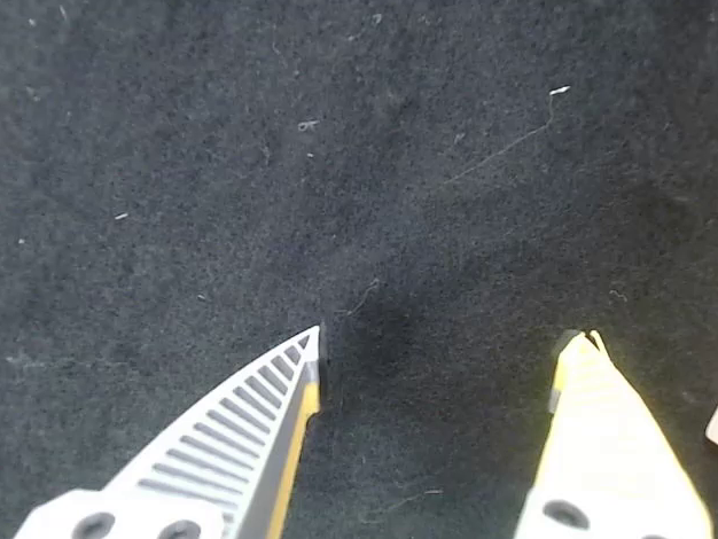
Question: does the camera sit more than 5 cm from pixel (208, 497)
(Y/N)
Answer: Y

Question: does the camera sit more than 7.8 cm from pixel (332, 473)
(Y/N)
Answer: Y

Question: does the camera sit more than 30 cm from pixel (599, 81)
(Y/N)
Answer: N

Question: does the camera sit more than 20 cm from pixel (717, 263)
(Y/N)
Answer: N

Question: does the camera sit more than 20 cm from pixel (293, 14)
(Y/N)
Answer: N

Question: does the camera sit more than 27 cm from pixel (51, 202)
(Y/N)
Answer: N

